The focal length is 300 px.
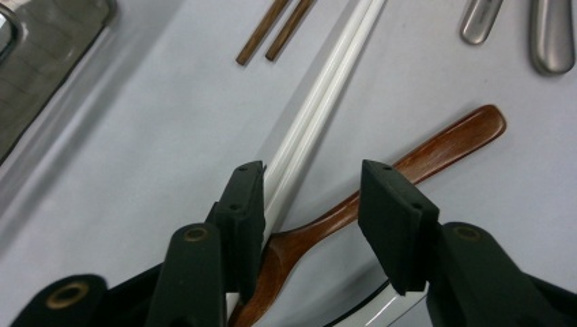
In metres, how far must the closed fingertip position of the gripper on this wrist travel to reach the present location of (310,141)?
0.029

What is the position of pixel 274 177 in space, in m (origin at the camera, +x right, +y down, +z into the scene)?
(-0.006, 0.007, 0.136)

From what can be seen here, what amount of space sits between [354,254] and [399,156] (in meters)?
0.050

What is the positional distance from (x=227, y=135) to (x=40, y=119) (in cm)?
8.6

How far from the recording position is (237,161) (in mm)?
136

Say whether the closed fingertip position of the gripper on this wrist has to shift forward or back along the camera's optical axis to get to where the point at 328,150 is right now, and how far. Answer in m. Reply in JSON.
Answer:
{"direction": "forward", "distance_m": 0.024}

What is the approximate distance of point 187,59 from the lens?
0.138 meters

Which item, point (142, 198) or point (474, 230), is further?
point (142, 198)

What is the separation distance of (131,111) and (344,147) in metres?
0.101

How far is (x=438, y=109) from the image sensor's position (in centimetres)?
13.8

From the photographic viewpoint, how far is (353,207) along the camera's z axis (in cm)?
13.3

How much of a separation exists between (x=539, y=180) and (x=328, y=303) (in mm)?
114

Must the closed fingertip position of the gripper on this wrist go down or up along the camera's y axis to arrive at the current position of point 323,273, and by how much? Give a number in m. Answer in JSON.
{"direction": "down", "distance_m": 0.043}

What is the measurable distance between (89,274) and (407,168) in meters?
0.123

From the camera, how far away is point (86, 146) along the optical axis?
13.6cm

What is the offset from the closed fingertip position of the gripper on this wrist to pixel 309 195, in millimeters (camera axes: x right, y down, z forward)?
(0, 8, 23)

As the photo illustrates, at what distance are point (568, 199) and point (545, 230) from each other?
1.8 cm

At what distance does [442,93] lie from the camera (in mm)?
138

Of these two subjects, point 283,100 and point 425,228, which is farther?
point 283,100

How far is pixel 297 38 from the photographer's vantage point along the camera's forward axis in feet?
0.455

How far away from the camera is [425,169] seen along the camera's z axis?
13.4 centimetres

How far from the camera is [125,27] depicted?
13.9 centimetres

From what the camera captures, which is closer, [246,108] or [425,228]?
[425,228]

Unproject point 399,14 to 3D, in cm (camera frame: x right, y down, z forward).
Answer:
(5.4, -7.1, 14.0)

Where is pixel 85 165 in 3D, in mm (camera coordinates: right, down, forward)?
(-93, 1, 135)
